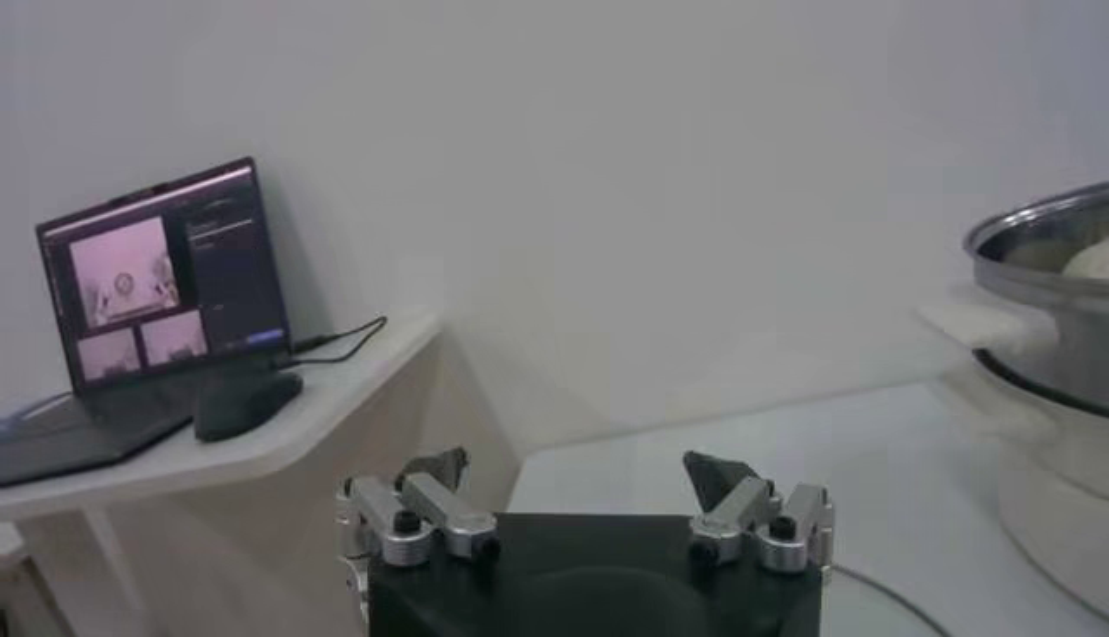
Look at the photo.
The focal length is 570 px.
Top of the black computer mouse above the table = 25 centimeters
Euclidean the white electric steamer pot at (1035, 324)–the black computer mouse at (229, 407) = 56 centimeters
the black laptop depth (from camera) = 73 centimeters
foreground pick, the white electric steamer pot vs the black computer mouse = The white electric steamer pot
